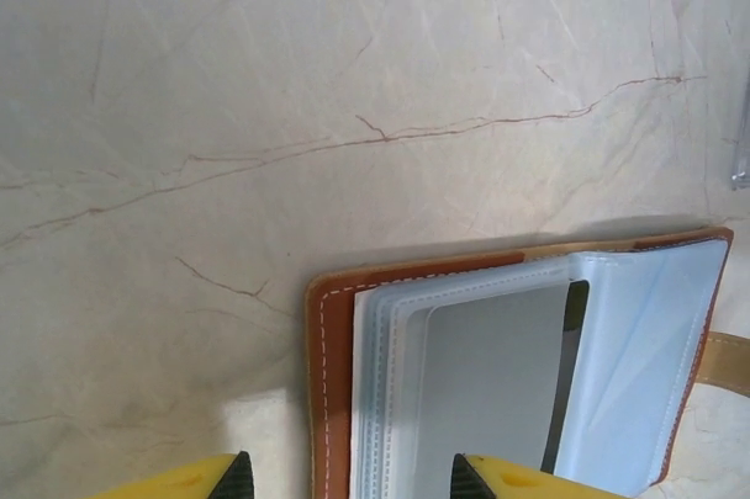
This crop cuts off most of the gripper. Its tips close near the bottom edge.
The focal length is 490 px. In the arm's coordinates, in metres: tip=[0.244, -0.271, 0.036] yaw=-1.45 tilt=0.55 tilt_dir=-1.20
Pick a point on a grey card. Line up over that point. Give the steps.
Grey card: pixel (485, 376)
Spot straight below the gripper: (322, 447)
Gap right in the picture ≈ 0.041 m
Gap up in the picture ≈ 0.008 m
Picture right, in the arm's axes = (cos(yaw), sin(yaw)) = (cos(-1.45), sin(-1.45)) = (0.121, -0.993)
Picture up, in the arm's axes = (-sin(yaw), cos(yaw)) = (0.993, 0.121)
Move = gap right · picture right + gap up · picture up = 0.041 · (0.121, -0.993) + 0.008 · (0.993, 0.121) = (0.013, -0.040) m
Goal = tip + move = (0.244, -0.271) + (0.013, -0.040) = (0.257, -0.311) m
Distance to move = √(0.013² + (-0.040)²) = 0.042 m
Already lined up (within 0.02 m)? 0.042 ≥ 0.02, so no
